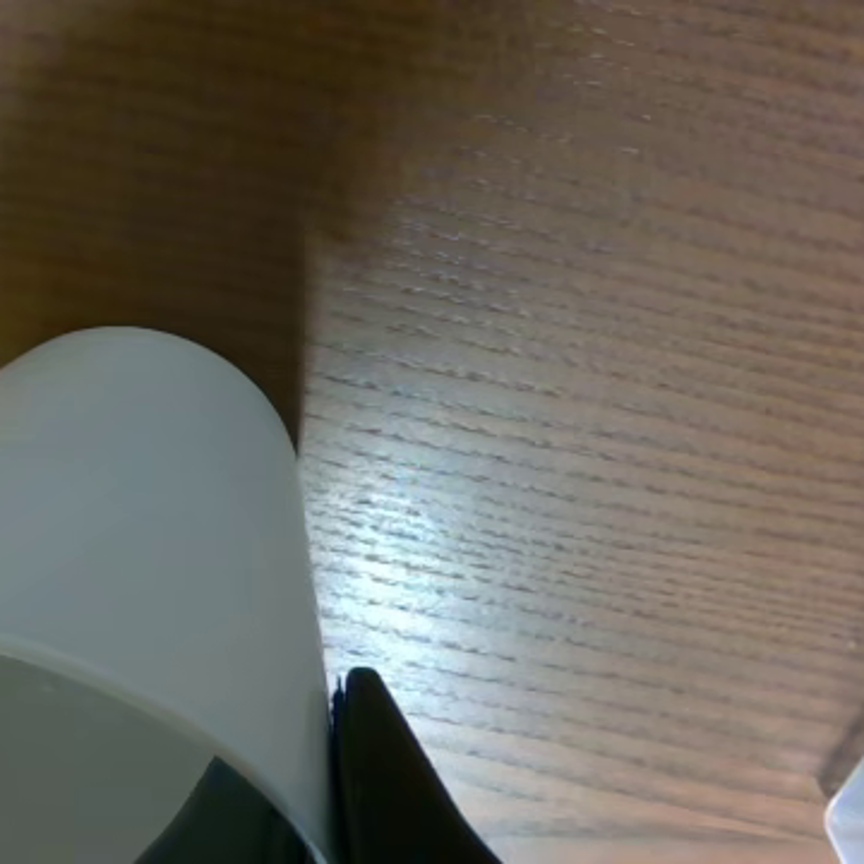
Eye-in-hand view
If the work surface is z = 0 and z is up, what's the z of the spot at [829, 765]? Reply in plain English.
Relative to the work surface, the height of the spot at [829, 765] is 0.0 centimetres.
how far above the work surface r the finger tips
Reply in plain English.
To bring its tips level with the work surface, the hand must descend 5.4 centimetres.
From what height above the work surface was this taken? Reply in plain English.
The lens's height over the work surface is 12.0 centimetres.
